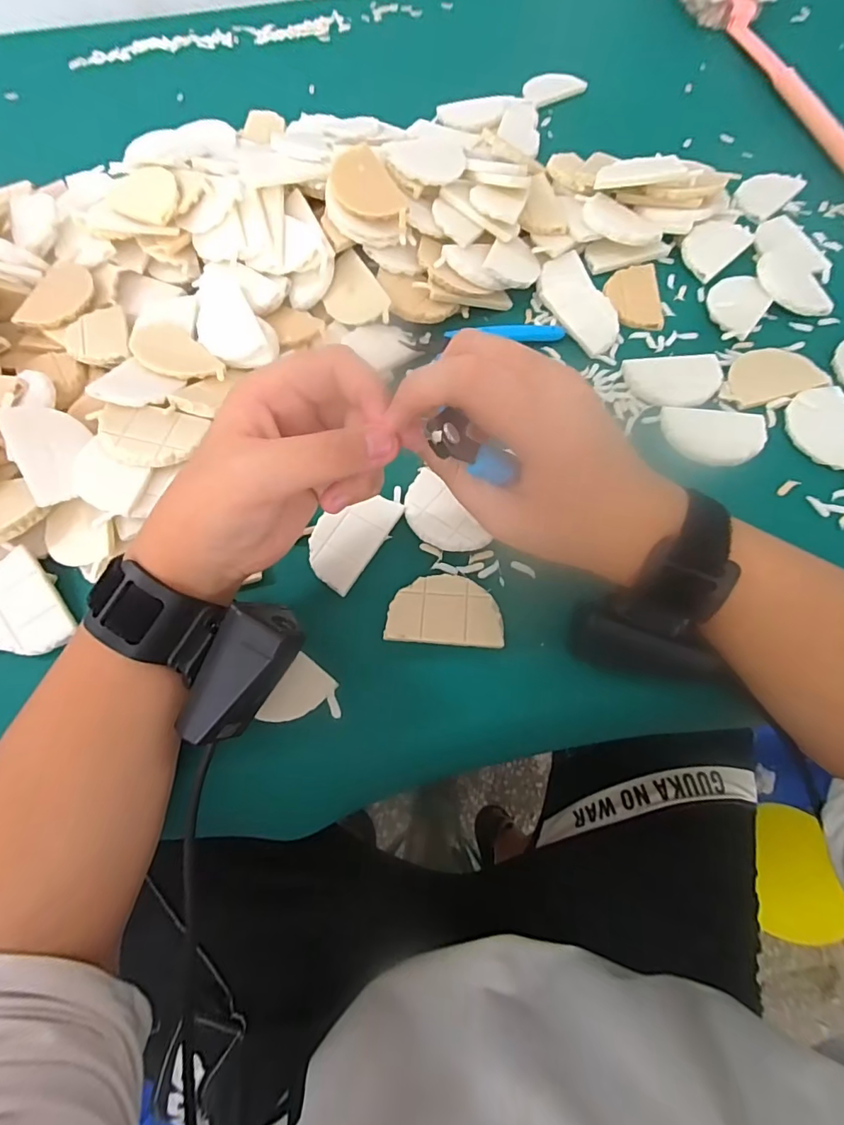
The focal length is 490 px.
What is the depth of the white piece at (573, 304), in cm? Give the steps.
Edge pixels: (547, 260), (608, 352)
Real span ≈ 8.8 cm
Span in pixels = sqrt((608 - 547)^2 + (352 - 260)^2) = 110 px
Depth = focal length * real span / span in pixels = 490 * 8.8 / 110 = 39.2 cm
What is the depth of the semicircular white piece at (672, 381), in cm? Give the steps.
Edge pixels: (624, 381), (723, 375)
Real span ≈ 7.3 cm
Span in pixels = sqrt((723 - 624)^2 + (381 - 375)^2) = 99 px
Depth = focal length * real span / span in pixels = 490 * 7.3 / 99 = 36.1 cm
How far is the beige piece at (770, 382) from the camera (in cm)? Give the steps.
Edge pixels: (723, 397), (819, 368)
Real span ≈ 7.3 cm
Span in pixels = sqrt((819 - 723)^2 + (397 - 368)^2) = 100 px
Depth = focal length * real span / span in pixels = 490 * 7.3 / 100 = 35.8 cm
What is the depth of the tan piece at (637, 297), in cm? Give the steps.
Edge pixels: (633, 265), (633, 329)
Real span ≈ 5.2 cm
Span in pixels = 329 - 265 = 64 px
Depth = focal length * real span / span in pixels = 490 * 5.2 / 64 = 39.8 cm
